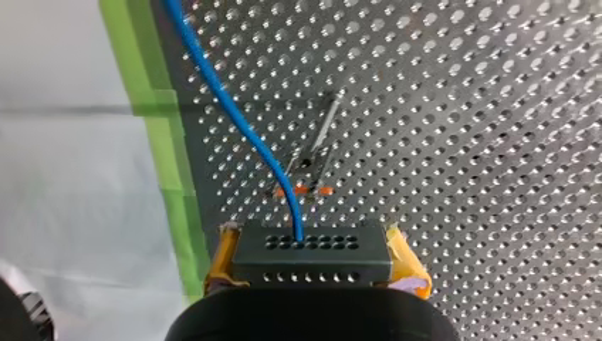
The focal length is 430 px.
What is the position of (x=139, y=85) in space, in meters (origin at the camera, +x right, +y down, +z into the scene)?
(-0.157, -0.093, 0.413)

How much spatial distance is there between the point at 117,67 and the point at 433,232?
0.344m

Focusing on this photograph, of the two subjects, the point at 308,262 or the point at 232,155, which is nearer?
the point at 308,262

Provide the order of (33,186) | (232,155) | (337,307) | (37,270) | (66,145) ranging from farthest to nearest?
(37,270) → (33,186) → (66,145) → (232,155) → (337,307)

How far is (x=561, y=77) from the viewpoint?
331 millimetres

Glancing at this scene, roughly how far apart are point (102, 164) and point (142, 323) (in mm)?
243

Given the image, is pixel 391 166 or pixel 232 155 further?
pixel 232 155

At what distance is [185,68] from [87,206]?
23.7cm

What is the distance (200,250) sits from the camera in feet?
1.633

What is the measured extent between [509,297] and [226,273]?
0.414 m

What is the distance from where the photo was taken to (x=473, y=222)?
40.6 cm

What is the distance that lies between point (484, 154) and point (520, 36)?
0.099 meters

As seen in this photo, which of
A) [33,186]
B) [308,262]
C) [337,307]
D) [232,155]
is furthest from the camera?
[33,186]

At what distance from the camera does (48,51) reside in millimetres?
419

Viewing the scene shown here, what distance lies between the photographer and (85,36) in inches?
15.80

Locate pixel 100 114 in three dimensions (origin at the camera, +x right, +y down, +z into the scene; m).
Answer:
(-0.208, -0.070, 0.441)

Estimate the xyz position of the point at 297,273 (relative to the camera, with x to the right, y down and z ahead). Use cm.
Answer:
(-0.1, 2.3, 11.0)

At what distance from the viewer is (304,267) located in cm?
10.8

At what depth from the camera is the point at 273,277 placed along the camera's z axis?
4.35 inches

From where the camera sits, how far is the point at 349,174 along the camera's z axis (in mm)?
411

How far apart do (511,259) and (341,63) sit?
0.820 feet

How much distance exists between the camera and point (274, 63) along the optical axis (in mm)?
374
